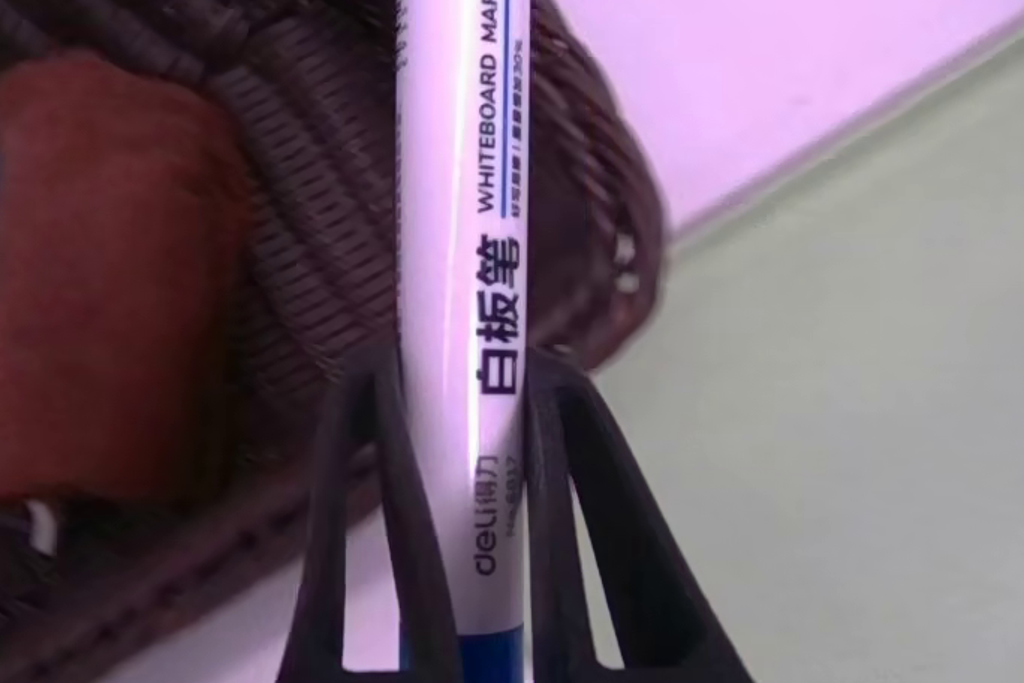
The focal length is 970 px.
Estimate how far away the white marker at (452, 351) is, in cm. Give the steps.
Physical size ≈ 1.5 cm
Edges: (400, 352), (526, 351)
Size in the image = sqrt((526 - 400)^2 + (352 - 351)^2) = 126 px
Depth = focal length * physical size / size in the image = 970 * 1.5 / 126 = 11.5 cm
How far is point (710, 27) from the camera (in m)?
0.308
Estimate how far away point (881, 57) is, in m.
0.292
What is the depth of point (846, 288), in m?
0.287
